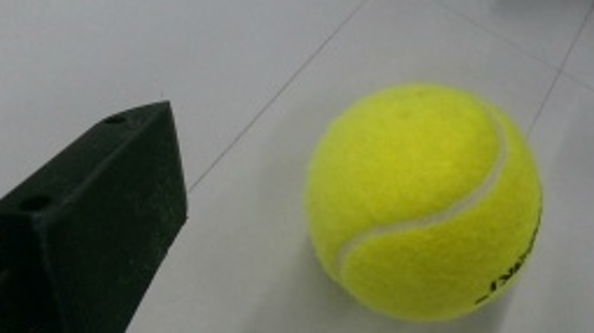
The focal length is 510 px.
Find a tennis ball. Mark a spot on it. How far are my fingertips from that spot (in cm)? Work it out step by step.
Where the fingertips would meet: at (390, 150), depth ≈ 10.8 cm
Tennis ball: at (425, 194), depth ≈ 11.7 cm
Ahead = object depth - fingertip depth = 11.7 - 10.8 = 0.9 cm
Right of the fingertips ≈ 0.9 cm
Down from the fingertips ≈ 1.0 cm
Total distance = √(ahead² + right² + down²) = √(0.9² + 0.9² + 1.0²) = 1.6 cm
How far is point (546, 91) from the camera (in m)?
0.225
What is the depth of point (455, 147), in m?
0.121
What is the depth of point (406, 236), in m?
0.119
